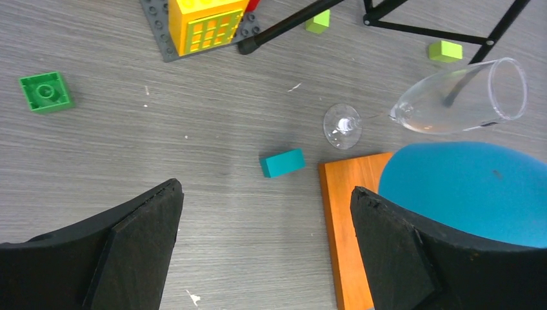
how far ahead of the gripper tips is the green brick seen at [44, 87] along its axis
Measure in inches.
Approximately 5.5 inches
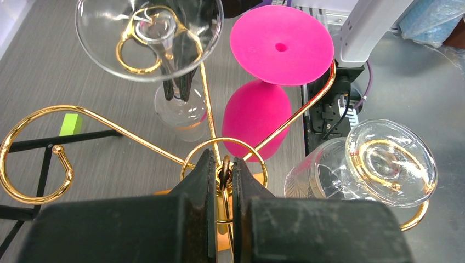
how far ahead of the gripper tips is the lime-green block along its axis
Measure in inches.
Approximately 8.9 inches
